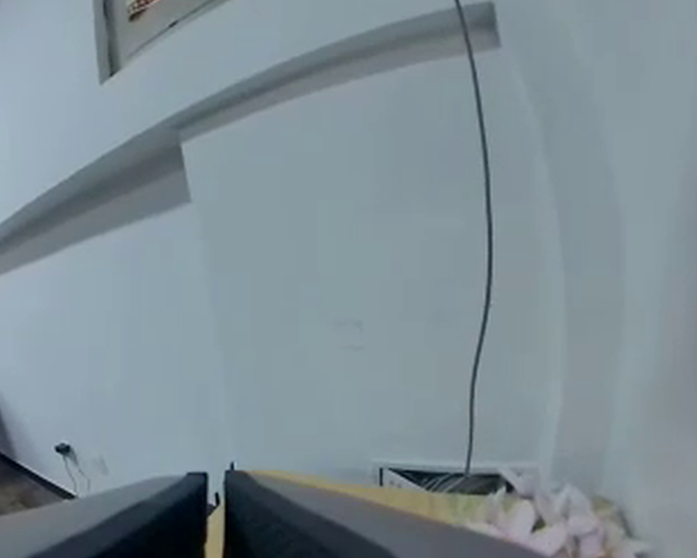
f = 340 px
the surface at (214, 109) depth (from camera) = 64.8 centimeters
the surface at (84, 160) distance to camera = 68.7 centimeters
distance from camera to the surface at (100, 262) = 89.3 centimeters
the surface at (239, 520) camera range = 8.5 centimeters
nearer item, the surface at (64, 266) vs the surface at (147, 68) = the surface at (147, 68)
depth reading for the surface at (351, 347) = 66.6 centimeters
